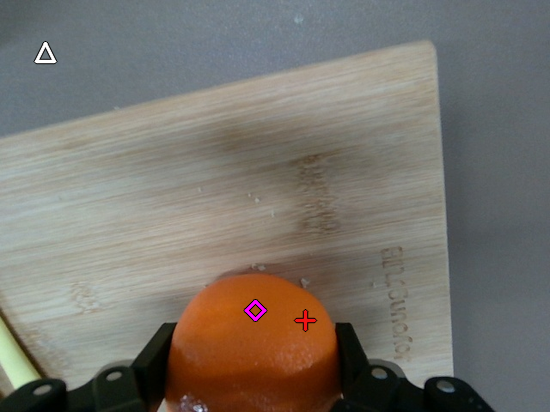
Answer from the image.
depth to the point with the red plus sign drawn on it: 0.129 m
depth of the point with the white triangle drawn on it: 0.139 m
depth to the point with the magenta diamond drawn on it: 0.126 m
